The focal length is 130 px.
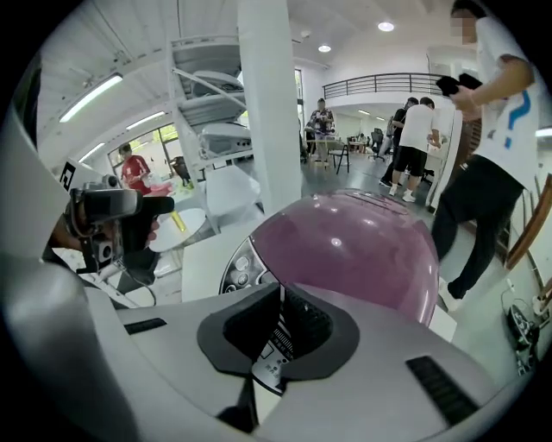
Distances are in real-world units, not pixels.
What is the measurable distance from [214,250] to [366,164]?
4272 mm

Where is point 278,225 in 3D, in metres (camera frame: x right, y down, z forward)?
(-0.005, 0.008, 0.171)

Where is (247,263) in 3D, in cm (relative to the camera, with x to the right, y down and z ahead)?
(-4.2, 5.3, 14.8)

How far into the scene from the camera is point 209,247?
1.634ft

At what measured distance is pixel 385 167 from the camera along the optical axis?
10.097ft

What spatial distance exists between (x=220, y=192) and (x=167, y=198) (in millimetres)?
1335

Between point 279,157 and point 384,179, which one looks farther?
point 384,179

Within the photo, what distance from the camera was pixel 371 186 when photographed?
206.1cm

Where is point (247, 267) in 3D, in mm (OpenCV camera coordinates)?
(-41, 56, 144)

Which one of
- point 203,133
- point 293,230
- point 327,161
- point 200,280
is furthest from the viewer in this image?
point 327,161

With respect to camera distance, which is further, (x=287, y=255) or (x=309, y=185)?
(x=309, y=185)

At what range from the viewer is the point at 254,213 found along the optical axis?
1.711m

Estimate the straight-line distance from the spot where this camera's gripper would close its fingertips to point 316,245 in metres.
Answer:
0.063

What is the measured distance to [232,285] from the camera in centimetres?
13.7

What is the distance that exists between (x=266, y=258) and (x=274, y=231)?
0.118 feet

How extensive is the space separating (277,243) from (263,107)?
0.765 meters

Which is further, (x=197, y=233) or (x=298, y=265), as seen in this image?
(x=197, y=233)

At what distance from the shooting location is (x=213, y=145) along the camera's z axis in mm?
750

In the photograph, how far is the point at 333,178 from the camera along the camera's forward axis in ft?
8.059

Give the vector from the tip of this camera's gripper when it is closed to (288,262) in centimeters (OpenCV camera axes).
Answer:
(1.4, -0.8, 2.9)

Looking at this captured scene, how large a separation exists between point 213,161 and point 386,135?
8.769 feet

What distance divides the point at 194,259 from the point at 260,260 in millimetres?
456

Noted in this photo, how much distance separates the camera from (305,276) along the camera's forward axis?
4.92 inches

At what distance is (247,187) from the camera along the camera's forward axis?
52.94 inches

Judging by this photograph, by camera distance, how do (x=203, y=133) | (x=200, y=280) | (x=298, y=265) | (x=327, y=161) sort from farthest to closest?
1. (x=327, y=161)
2. (x=203, y=133)
3. (x=200, y=280)
4. (x=298, y=265)

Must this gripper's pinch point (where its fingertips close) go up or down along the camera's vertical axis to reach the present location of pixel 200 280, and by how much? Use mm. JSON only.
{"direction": "down", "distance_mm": 151}

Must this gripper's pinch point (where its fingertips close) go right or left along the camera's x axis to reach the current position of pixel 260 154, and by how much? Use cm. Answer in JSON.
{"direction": "left", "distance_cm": 12.4}
